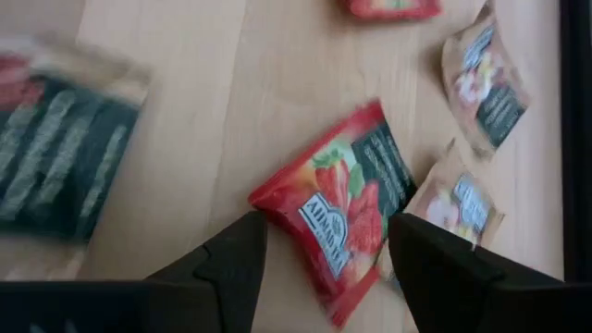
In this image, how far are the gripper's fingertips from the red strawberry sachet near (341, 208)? Around 7 millimetres, I'd say.
